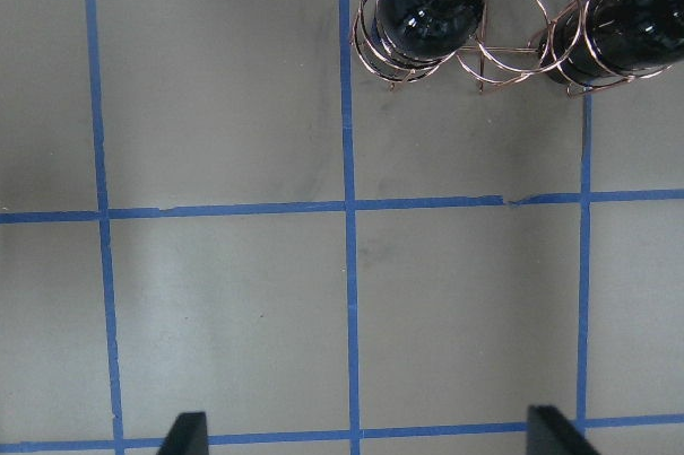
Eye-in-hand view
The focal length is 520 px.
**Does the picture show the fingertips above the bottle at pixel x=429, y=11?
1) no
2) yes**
1

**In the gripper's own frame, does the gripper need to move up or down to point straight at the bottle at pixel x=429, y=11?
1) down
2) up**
2

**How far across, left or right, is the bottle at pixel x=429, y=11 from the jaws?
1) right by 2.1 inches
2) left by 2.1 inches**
1

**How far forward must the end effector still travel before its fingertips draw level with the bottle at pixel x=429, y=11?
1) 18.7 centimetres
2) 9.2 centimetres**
1

